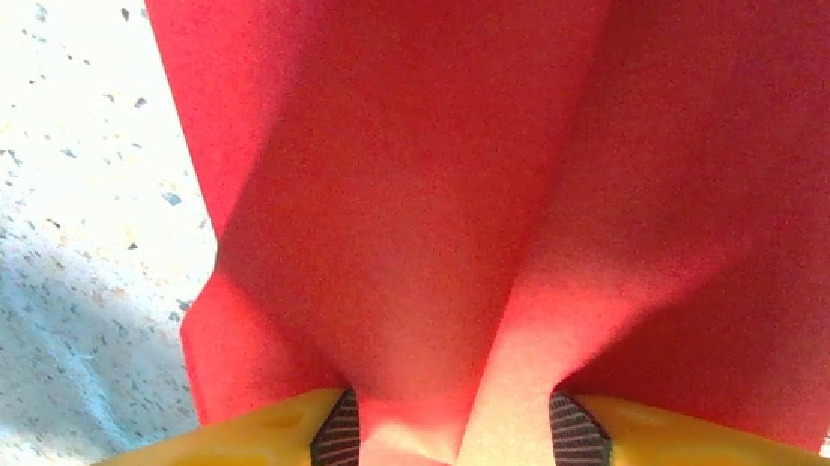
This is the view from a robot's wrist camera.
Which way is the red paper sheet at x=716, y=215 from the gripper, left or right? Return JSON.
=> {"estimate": "right"}
